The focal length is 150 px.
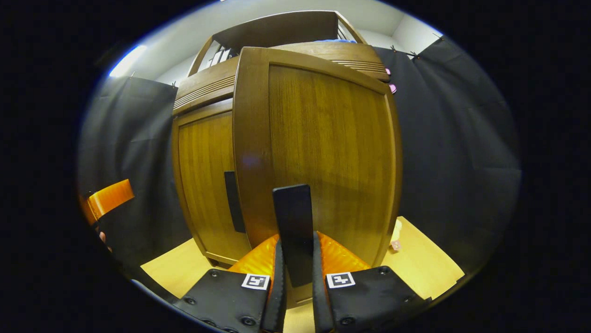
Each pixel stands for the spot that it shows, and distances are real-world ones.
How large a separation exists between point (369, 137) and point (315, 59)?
15.0 cm

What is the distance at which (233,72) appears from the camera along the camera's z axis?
0.281 metres

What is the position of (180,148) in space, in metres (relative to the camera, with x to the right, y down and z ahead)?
(-0.317, -0.058, 0.324)

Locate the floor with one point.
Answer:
(426, 265)

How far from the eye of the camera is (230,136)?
30.1cm

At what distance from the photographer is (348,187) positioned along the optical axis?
7.53 inches

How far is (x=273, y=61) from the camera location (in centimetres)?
13.3

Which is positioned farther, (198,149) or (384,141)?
(198,149)

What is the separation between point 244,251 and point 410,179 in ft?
3.169

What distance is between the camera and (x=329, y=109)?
0.560 ft

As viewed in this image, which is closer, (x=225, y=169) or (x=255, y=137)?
(x=255, y=137)

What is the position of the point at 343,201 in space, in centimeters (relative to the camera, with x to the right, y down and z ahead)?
(6.6, 5.3, 19.0)

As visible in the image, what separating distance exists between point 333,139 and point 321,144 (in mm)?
19

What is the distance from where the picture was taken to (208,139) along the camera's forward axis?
308 mm

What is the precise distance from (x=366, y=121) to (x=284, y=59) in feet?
0.492

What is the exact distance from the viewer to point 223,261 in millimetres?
373

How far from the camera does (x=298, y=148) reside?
6.21 inches

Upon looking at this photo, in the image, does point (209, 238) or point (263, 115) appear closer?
point (263, 115)
